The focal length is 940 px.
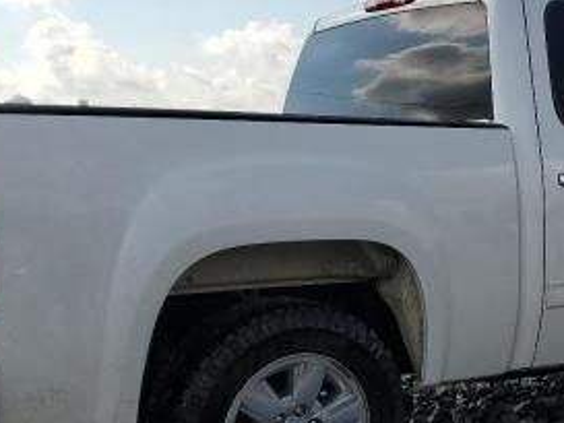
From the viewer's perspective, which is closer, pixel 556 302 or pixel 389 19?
pixel 556 302

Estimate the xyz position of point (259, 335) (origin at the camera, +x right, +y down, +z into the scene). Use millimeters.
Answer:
(-65, 374, 2863)

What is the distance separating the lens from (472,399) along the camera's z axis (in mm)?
4621

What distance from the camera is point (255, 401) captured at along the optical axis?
2.91m

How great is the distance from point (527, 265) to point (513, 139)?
442 millimetres

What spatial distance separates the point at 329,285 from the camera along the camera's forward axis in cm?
333

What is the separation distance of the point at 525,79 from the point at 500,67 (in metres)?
0.10

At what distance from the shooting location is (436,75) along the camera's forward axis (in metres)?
3.60

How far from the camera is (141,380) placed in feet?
9.08

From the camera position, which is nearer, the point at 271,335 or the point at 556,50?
the point at 271,335

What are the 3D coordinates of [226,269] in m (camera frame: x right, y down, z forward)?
(-0.17, 0.18, 3.03)

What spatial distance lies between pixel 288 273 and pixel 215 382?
489mm

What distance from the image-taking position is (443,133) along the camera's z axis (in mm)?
3113

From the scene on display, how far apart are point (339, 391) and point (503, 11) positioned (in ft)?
4.91

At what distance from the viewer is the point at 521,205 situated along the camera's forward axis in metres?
3.19

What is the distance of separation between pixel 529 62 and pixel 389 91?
2.12 ft

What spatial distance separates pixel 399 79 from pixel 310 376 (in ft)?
4.53

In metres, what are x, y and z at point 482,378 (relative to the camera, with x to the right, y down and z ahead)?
(0.72, 0.60, 3.30)

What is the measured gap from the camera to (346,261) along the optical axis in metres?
3.20

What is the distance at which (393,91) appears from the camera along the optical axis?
149 inches
